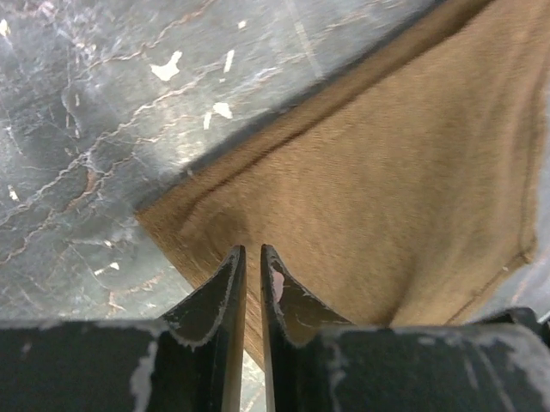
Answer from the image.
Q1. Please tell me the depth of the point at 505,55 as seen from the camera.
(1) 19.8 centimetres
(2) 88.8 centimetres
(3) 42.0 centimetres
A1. 1

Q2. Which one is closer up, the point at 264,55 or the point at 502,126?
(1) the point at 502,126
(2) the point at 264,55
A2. 2

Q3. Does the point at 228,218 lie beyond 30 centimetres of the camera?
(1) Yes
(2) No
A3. 2

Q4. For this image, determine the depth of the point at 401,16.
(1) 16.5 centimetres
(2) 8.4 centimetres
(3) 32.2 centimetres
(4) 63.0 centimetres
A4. 1

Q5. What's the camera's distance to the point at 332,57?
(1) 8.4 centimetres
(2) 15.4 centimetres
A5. 2

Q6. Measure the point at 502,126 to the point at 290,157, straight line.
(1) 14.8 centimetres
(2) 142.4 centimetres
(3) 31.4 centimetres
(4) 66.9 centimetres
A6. 1

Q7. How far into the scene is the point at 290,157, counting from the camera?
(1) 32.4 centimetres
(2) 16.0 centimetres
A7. 2

